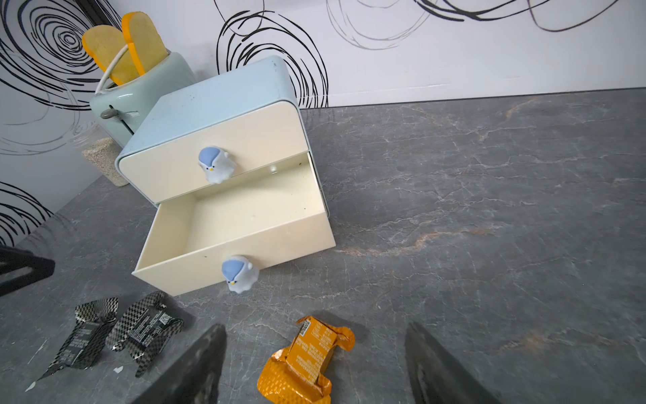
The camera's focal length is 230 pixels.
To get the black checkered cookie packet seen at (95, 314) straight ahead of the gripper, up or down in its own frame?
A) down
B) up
A

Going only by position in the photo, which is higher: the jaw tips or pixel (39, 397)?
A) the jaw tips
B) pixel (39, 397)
A

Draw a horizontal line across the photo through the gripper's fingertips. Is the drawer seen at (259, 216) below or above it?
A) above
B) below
A

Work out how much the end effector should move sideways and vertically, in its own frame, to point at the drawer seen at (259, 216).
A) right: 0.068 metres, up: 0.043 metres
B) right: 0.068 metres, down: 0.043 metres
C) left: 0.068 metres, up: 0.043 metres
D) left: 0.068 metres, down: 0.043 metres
D

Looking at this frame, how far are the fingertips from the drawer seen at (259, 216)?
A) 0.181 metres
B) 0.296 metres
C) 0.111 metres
A

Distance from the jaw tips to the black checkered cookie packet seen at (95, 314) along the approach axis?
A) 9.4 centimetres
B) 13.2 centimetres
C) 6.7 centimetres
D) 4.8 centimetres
B

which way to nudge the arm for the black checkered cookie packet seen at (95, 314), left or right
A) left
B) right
A

